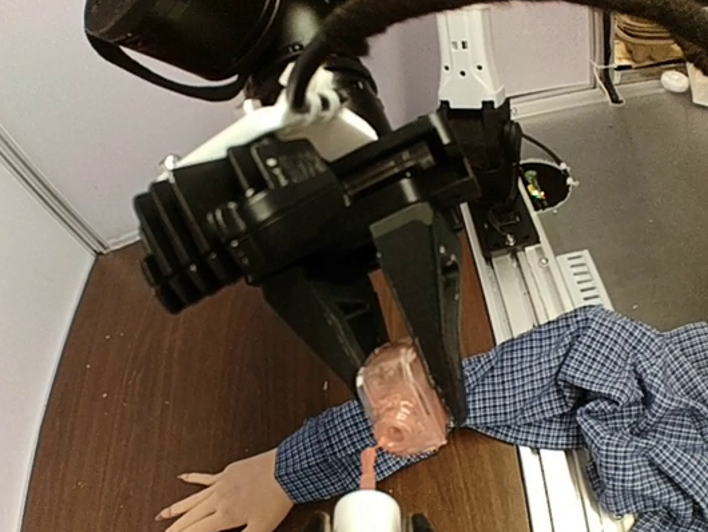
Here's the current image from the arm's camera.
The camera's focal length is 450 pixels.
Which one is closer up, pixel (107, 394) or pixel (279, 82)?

pixel (279, 82)

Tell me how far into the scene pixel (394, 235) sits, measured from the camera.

14.1 cm

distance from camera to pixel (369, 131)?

14.7 cm

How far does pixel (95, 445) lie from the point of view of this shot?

52.1 cm

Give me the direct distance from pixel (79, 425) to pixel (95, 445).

6.1 cm

